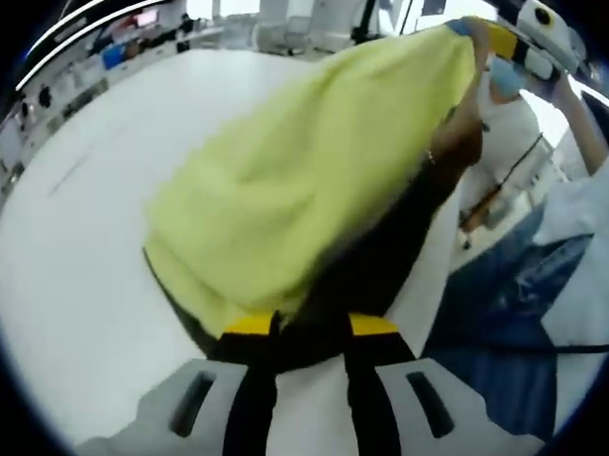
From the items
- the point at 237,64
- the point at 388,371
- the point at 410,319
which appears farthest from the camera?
the point at 237,64

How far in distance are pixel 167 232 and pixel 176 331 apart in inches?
3.10

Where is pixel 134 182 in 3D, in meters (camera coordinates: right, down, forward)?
(-0.209, -0.055, 0.190)

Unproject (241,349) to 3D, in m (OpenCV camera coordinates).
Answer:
(-0.025, 0.048, 0.070)

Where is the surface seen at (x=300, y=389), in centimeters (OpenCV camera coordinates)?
(-0.3, 11.2, 11.5)

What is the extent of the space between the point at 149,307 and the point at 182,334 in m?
0.039

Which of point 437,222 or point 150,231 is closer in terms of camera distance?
point 150,231

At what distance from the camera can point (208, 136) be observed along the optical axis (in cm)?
24.2

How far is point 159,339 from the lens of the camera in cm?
11.7

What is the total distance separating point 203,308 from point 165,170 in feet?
0.565

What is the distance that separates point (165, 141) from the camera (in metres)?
0.232

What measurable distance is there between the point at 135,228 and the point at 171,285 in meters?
0.085

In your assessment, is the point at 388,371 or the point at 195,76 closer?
the point at 388,371

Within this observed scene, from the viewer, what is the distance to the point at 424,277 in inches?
6.72

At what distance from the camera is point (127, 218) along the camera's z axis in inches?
6.51

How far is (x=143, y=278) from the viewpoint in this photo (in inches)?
5.45

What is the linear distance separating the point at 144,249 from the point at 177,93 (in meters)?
0.385

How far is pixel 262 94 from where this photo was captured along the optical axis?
0.322 metres

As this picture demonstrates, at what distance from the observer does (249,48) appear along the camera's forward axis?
1567 millimetres

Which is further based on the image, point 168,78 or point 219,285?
point 168,78

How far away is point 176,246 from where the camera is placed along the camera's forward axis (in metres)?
0.140

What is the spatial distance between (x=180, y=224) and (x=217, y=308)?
0.231ft

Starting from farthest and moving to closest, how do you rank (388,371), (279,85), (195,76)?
(195,76)
(279,85)
(388,371)
